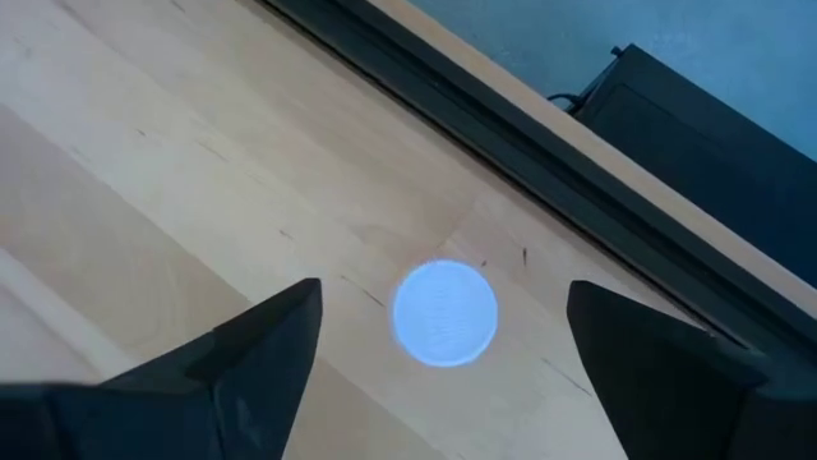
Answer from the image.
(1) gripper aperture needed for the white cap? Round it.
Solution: My estimate is 3 cm.
